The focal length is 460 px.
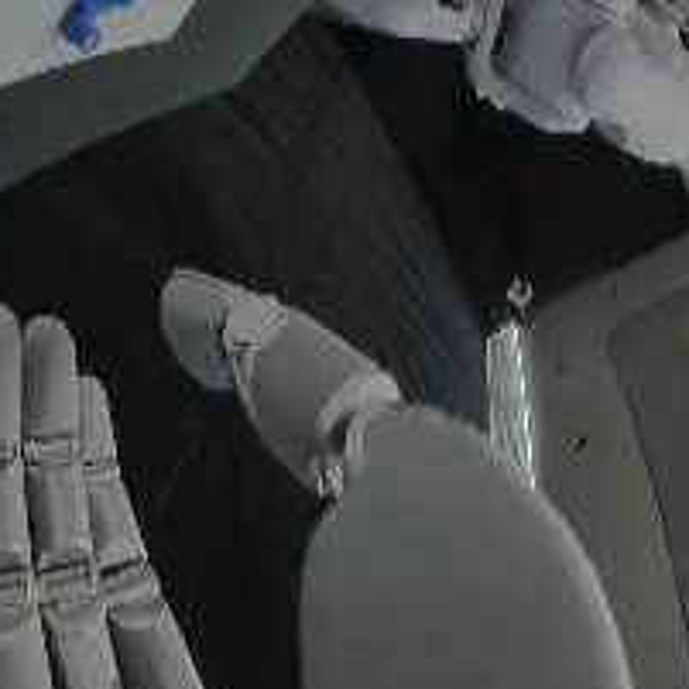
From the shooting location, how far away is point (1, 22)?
17.7 centimetres

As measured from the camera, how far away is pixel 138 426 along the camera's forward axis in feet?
2.155

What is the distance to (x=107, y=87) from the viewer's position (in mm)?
376

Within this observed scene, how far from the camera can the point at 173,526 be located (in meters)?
0.664

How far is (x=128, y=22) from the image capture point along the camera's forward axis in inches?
11.82

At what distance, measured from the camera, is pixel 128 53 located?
0.355 metres

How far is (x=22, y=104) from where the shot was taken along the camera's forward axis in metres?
0.269
